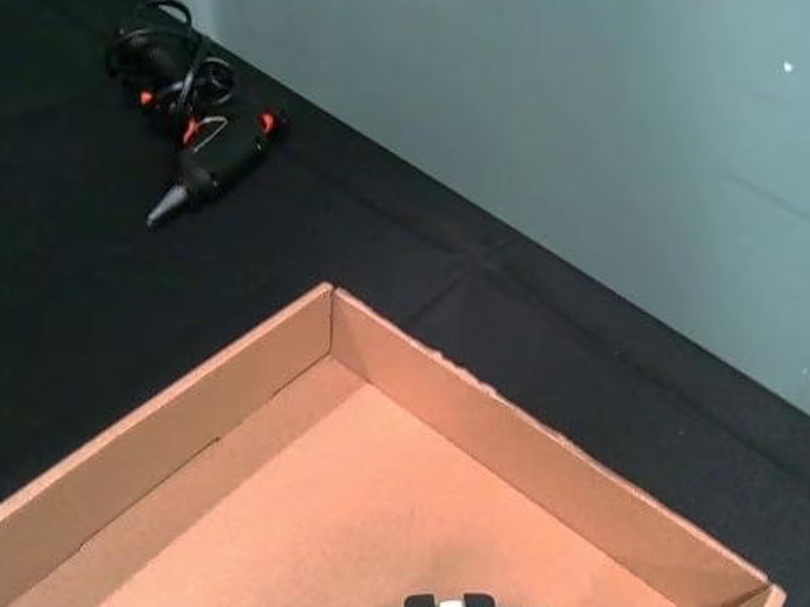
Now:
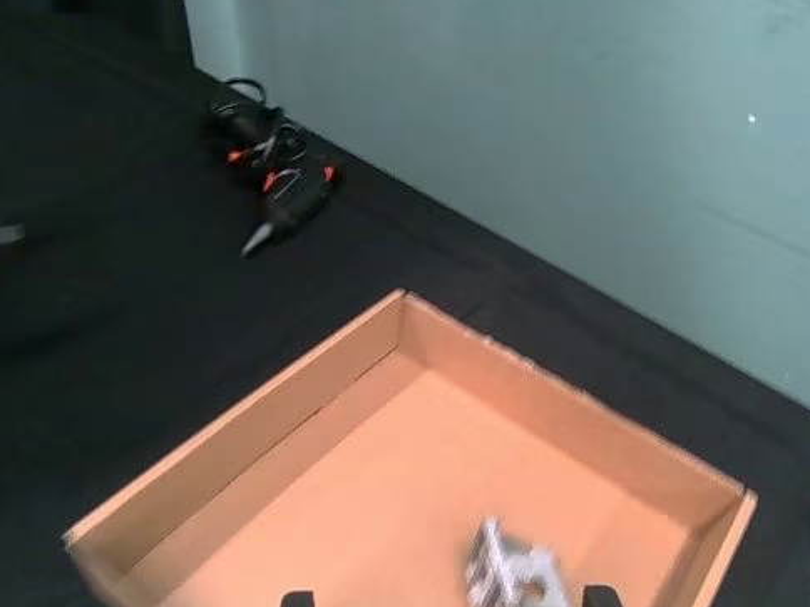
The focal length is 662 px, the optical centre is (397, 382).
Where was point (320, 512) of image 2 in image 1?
[202, 586]
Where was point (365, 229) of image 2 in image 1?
[308, 194]
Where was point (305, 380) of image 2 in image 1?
[191, 405]
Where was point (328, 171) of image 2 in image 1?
[268, 119]
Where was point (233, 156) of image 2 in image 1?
[145, 97]
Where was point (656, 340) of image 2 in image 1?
[660, 345]
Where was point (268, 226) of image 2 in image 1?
[183, 188]
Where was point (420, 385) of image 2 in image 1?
[355, 404]
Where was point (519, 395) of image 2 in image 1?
[479, 425]
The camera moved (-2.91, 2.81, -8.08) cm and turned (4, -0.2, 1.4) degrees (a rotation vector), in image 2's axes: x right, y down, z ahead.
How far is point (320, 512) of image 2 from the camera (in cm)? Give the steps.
Match in image 1: (202, 586)
Lens distortion: small
With the camera's turn undone = (202, 586) rotated by (-4, 0.2, -1.4) degrees = (205, 642)
Parallax in y = 642 - 512 = 130 px
Pixels from centre = 642 - 382 = 260 px
Depth = (focal length × move down - pixels from centre × move ahead) / parallax = (662 × 2.81 - 260 × (-8.08)) / 130 = (1860.22 - (-2100.8)) / 130 = 3961.02 / 130 = 30.5 cm
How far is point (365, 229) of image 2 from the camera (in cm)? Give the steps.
Match in image 1: (308, 194)
Lens distortion: small
With the camera's turn undone = (308, 194) rotated by (-4, 0.2, -1.4) degrees = (308, 245)
Parallax in x = 308 - 365 = -57 px
Pixels from centre = 308 - 397 = -89 px
Depth = (focal length × move right - pixels from centre × move ahead) / parallax = (662 × (-2.91) - (-89) × (-8.08)) / (-57) = (-1926.42 - 719.12) / (-57) = -2645.54 / (-57) = 46.4 cm
